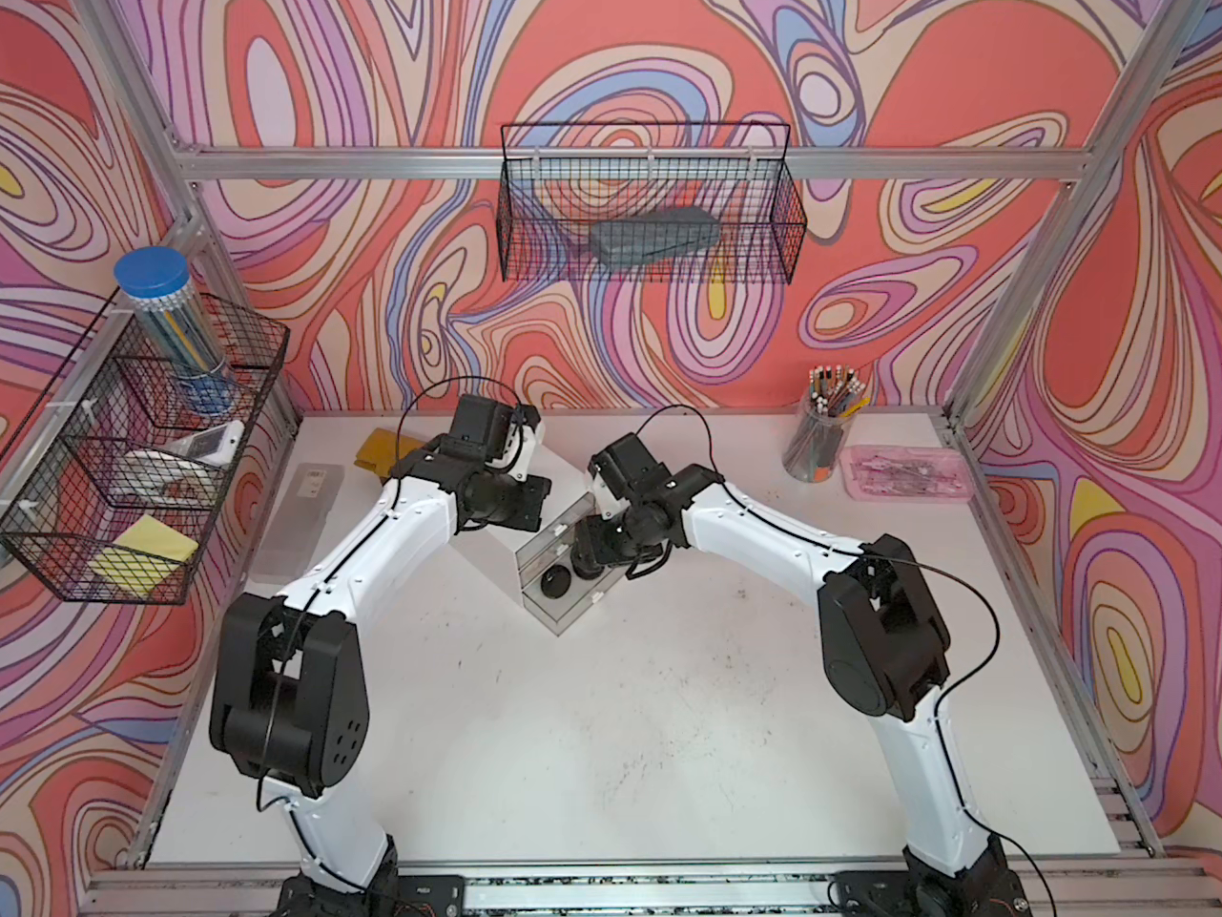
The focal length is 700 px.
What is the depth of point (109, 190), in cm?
81.0
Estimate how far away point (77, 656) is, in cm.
76.3
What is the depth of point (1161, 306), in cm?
81.7
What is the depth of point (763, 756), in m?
0.866
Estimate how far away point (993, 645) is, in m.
0.552
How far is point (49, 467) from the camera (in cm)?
66.8
